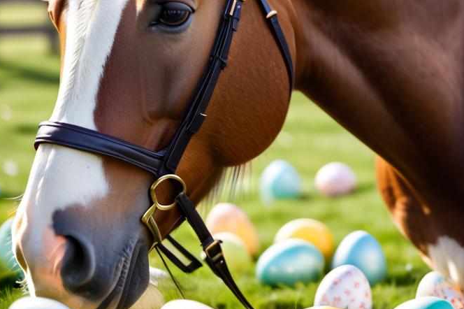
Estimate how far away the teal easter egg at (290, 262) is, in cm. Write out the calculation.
Edges: (255, 272), (324, 258)
Physical span: about 39.9 cm
Apparent span = sqrt((324 - 255)^2 + (272 - 258)^2) = 70 px
Focal length: about 700 px
Distance from the camera = focal length * physical span / apparent span = 700 * 39.9 / 70 = 399.0 cm
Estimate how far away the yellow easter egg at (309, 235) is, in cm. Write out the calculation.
Edges: (279, 229), (334, 248)
Physical span: about 37.0 cm
Apparent span = sqrt((334 - 279)^2 + (248 - 229)^2) = 58 px
Distance from the camera = focal length * physical span / apparent span = 700 * 37.0 / 58 = 446.6 cm
